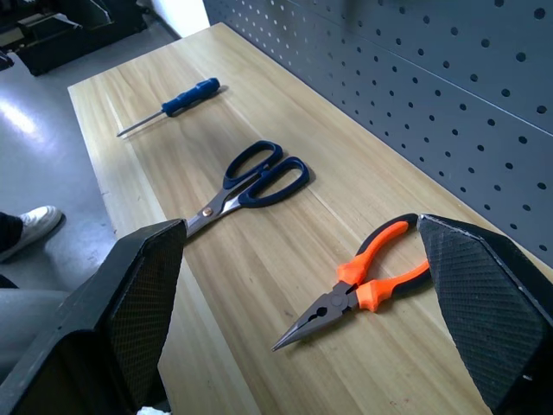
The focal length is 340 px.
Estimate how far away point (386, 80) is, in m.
0.311
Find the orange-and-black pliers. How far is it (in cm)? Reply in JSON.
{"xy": [350, 294], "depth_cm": 25.3}
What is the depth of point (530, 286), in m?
0.063
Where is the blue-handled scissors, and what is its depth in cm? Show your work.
Location: (238, 194)
Edges: (196, 213), (294, 156)
Size in pixels = sqrt((294 - 196)^2 + (213 - 156)^2) = 113 px
True size ≈ 11.5 cm
Depth = focal length * true size / size in pixels = 340 * 11.5 / 113 = 34.6 cm
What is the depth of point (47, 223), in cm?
126.1
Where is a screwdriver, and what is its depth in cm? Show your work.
Location: (202, 91)
Edges: (116, 135), (218, 82)
Size in pixels = sqrt((218 - 116)^2 + (135 - 82)^2) = 115 px
True size ≈ 15.4 cm
Depth = focal length * true size / size in pixels = 340 * 15.4 / 115 = 45.5 cm
